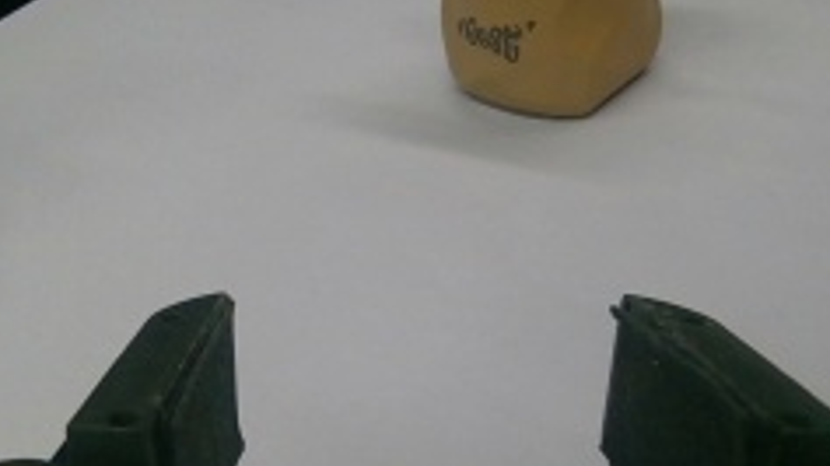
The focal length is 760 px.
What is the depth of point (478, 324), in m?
0.23
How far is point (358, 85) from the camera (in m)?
0.35
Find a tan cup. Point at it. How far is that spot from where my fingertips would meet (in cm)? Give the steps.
Where the fingertips would meet: at (423, 380), depth ≈ 11.2 cm
Tan cup: at (551, 22), depth ≈ 26.4 cm
Forward = object depth − fingertip depth = 26.4 − 11.2 = 15.2 cm
Right of the fingertips ≈ 5.7 cm
Down from the fingertips ≈ -11.5 cm
Total distance = √(forward² + right² + down²) = √(15.2² + 5.7² + (-11.5)²) = 19.9 cm
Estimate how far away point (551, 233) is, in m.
0.25
